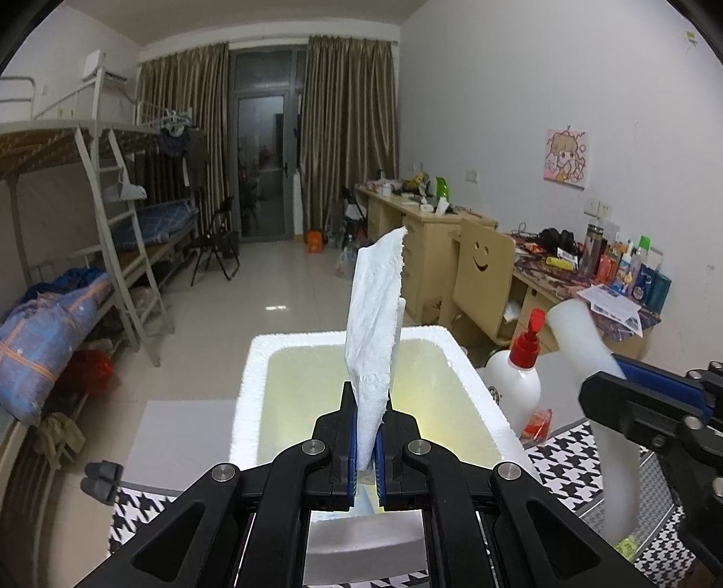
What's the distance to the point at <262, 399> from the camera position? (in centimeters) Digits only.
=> 17.5
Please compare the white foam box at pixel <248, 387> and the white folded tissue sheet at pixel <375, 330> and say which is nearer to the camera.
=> white folded tissue sheet
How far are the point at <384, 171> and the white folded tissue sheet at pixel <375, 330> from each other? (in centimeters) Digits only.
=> 346.7
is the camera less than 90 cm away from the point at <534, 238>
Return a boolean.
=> false
